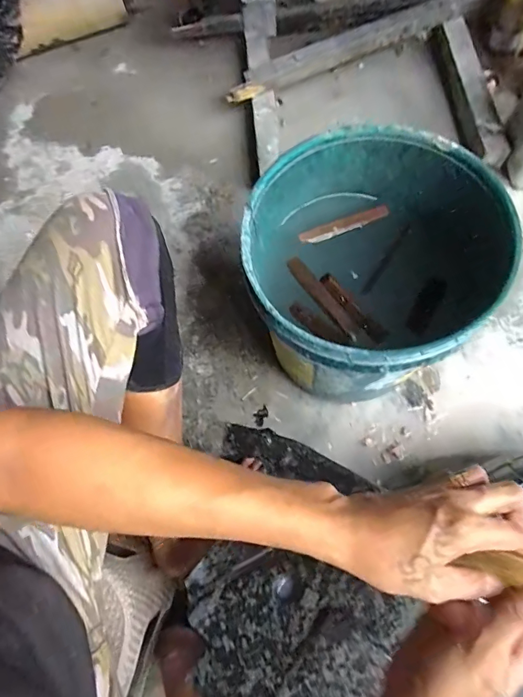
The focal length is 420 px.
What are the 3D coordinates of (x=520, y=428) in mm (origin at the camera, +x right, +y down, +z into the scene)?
(435, 134, 699)

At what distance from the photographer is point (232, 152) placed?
938 millimetres

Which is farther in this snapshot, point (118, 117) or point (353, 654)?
point (118, 117)

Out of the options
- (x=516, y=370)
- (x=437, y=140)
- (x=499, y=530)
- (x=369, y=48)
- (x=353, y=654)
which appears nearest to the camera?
(x=499, y=530)

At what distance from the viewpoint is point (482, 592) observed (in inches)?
11.77

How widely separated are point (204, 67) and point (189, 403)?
2.658 ft

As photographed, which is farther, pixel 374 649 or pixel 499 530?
pixel 374 649

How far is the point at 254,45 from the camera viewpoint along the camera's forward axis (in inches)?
35.52

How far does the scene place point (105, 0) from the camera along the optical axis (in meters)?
1.020

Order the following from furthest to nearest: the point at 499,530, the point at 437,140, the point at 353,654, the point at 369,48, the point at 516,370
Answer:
the point at 369,48, the point at 516,370, the point at 437,140, the point at 353,654, the point at 499,530

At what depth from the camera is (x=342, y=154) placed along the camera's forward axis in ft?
1.793

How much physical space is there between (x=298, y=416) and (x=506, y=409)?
0.355 metres

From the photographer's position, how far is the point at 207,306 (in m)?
0.788

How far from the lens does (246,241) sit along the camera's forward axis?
0.485m

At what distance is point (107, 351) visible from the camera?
39.2 centimetres

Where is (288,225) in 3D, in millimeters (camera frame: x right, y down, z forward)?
(38, -175, 593)

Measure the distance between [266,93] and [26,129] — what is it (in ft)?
1.840

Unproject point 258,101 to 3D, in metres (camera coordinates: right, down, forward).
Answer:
(-0.007, -0.542, 0.913)

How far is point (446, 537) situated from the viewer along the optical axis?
11.04 inches

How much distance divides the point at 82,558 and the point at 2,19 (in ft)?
3.431

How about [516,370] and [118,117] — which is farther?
[118,117]

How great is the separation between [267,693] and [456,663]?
211 mm

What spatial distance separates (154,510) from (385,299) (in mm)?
431
